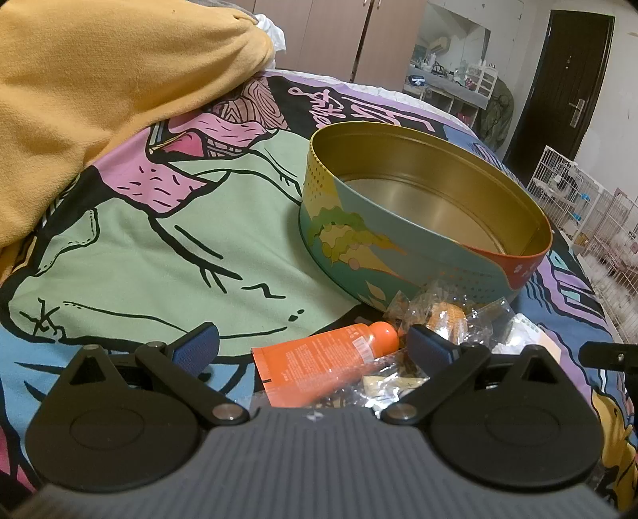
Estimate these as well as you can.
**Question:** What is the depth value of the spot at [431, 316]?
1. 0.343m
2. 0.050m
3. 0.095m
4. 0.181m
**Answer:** 4. 0.181m

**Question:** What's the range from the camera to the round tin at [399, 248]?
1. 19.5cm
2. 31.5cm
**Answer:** 1. 19.5cm

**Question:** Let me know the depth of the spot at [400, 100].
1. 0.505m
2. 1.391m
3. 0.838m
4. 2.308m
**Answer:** 3. 0.838m

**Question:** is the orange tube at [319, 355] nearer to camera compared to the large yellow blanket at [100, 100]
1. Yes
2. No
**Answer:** 1. Yes

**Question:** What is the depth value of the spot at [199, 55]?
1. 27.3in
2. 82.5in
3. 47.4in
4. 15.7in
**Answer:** 4. 15.7in

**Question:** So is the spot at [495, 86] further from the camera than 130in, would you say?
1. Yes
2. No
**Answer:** 2. No

